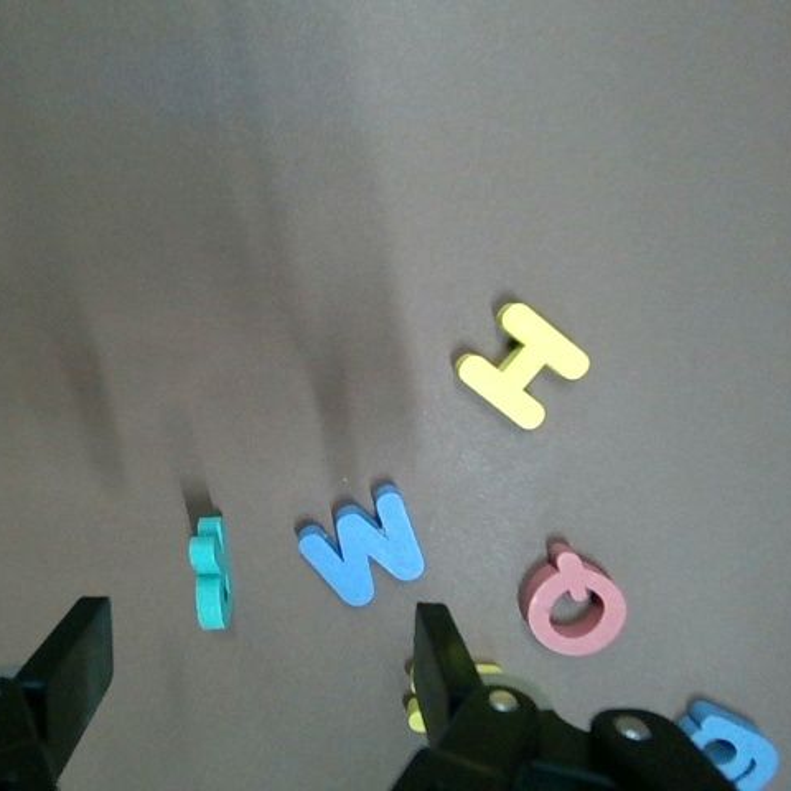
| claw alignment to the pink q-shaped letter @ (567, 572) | 98 mm right, 1 mm up |
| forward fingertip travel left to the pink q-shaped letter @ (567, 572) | 48 mm |
